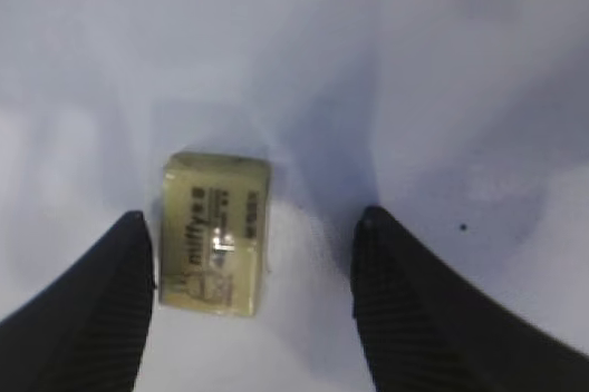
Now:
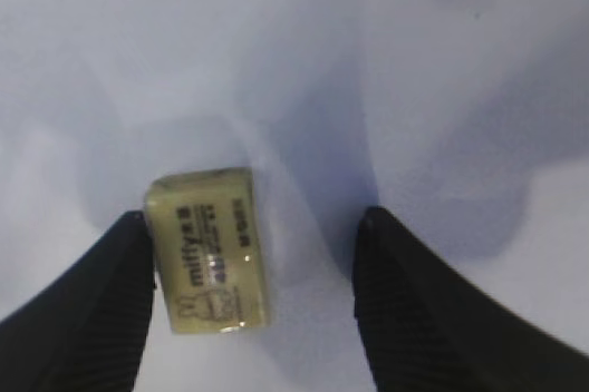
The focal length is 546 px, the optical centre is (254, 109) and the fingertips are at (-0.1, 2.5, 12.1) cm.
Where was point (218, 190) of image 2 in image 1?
[236, 179]
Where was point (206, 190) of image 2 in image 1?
[225, 177]
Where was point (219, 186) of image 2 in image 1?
[238, 175]
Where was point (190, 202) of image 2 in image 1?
[207, 184]
